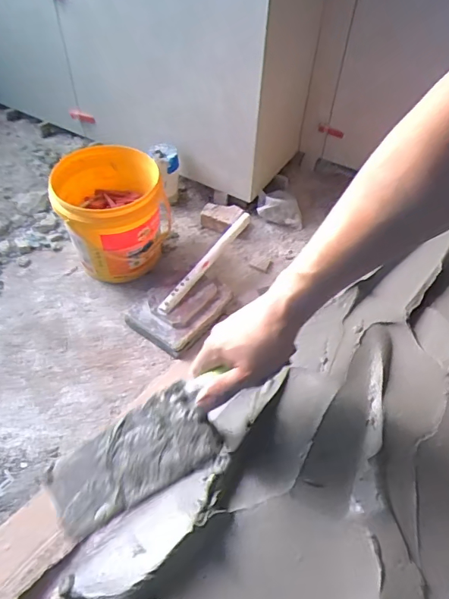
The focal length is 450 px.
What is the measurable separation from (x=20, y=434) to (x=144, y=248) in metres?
0.466

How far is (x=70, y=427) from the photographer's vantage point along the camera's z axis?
86.6cm

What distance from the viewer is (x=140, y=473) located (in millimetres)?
470

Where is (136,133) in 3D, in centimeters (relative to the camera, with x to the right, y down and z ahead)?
(-28.1, -53.2, 143.7)

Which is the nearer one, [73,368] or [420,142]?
[420,142]

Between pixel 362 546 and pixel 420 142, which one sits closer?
pixel 420 142

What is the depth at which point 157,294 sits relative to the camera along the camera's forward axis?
3.283 feet

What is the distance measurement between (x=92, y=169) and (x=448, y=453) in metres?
0.948

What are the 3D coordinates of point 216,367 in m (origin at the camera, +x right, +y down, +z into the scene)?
(-0.008, 0.068, 0.451)

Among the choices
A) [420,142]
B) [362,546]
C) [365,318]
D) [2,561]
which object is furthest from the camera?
[2,561]

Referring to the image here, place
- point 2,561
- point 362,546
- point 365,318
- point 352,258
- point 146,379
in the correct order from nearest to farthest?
point 352,258 < point 362,546 < point 365,318 < point 2,561 < point 146,379

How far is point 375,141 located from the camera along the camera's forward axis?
4.436ft

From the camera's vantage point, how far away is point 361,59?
1.207 metres

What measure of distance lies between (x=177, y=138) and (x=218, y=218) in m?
0.440

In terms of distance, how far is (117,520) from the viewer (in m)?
0.448

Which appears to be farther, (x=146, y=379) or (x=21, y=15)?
(x=21, y=15)

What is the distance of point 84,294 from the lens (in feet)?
3.495

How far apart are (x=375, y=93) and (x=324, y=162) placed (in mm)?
237

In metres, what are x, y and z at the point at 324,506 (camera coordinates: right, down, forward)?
(0.098, 0.204, 0.441)

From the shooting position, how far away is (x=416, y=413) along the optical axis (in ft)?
1.670

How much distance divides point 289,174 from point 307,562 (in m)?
1.102

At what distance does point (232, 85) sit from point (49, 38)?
19.37 inches

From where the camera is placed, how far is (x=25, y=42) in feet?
3.789
